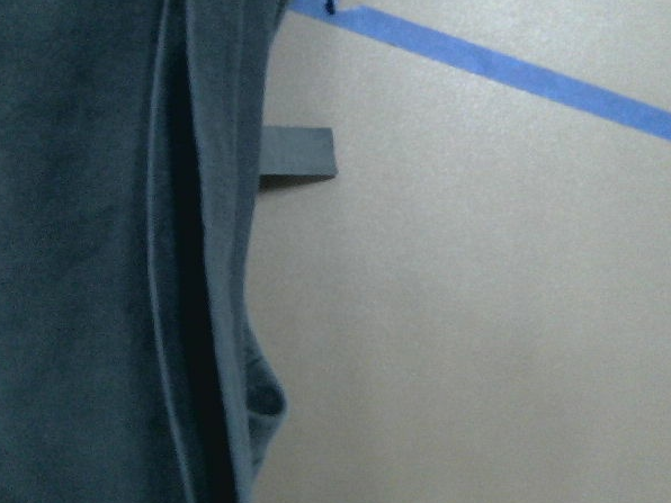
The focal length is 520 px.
Is the spot at [510, 174] at less than 10 inches from the camera? Return a boolean.
Answer: True
How far does the spot at [500, 451] lie from the point of view of this shot?
Answer: 6.5 inches.
Distance of the spot at [383, 135] from the lens?
Answer: 6.6 inches.
Would you say the spot at [161, 154] or the spot at [475, 78] is farther from the camera?
Answer: The spot at [475, 78].
Work out how far the spot at [555, 276] is from the camera's viewpoint.
Answer: 6.7 inches.
Let me know the depth of the spot at [456, 384].
Answer: 6.5 inches.
